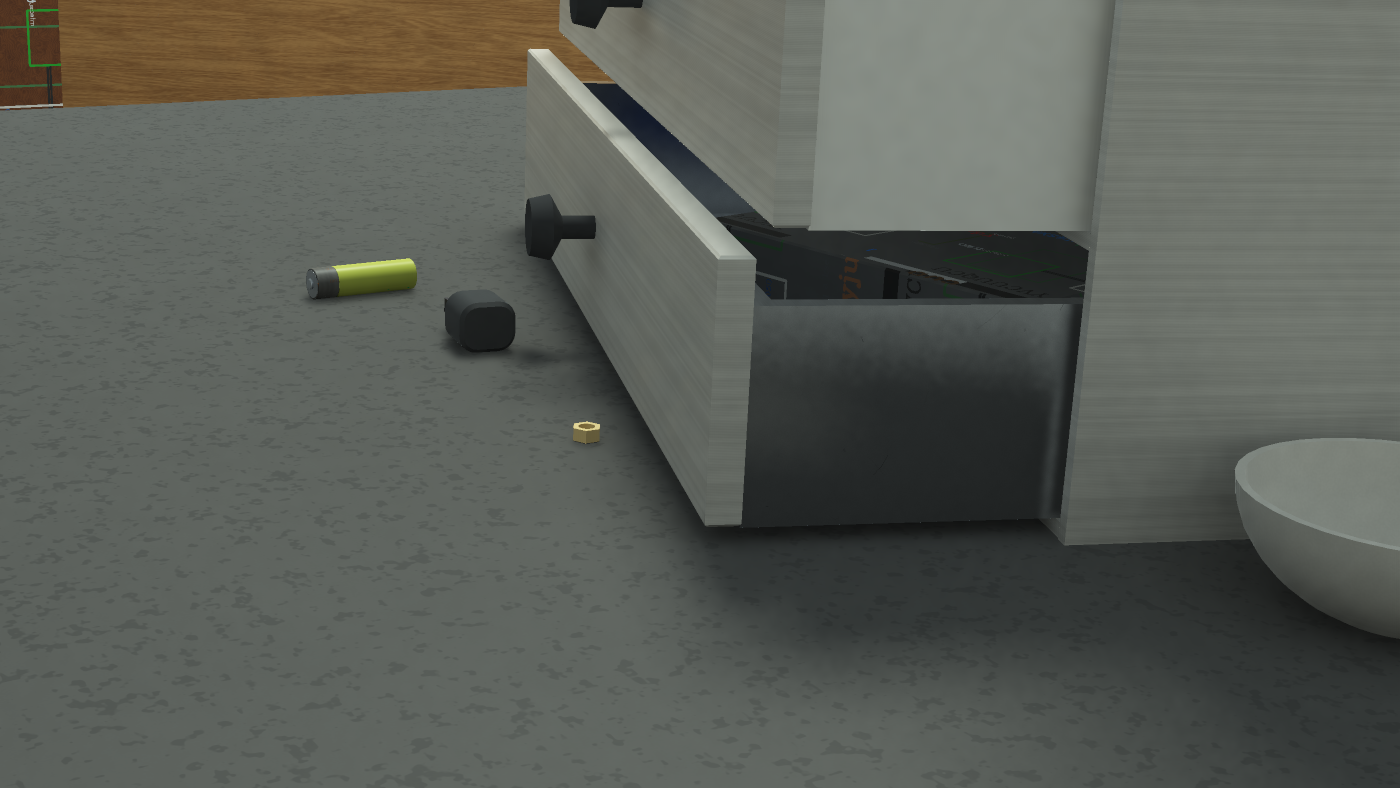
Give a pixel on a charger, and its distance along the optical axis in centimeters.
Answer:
[479, 320], 82.5 centimeters

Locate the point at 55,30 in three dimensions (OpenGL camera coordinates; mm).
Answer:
(-919, 519, -2814)

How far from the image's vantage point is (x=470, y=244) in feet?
3.356

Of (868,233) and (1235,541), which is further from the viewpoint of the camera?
(868,233)

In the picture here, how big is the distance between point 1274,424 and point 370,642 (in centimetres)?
30.4

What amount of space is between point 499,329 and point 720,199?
0.924 feet

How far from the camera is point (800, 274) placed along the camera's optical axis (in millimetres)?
717

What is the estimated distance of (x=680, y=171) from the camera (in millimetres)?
1074

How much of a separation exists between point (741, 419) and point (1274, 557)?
166mm

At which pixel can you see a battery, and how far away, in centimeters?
(361,278), 90.6 centimeters

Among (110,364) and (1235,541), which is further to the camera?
(110,364)

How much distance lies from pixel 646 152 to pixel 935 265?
0.445ft

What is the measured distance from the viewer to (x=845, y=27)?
1.938 ft

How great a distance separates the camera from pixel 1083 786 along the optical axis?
48.8cm

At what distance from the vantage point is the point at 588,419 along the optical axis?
0.751 m

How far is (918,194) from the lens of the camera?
2.005 ft

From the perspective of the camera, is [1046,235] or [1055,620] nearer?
[1055,620]

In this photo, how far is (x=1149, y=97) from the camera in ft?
1.989

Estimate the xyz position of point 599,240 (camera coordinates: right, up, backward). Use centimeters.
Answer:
(-4.2, 6.4, -82.4)
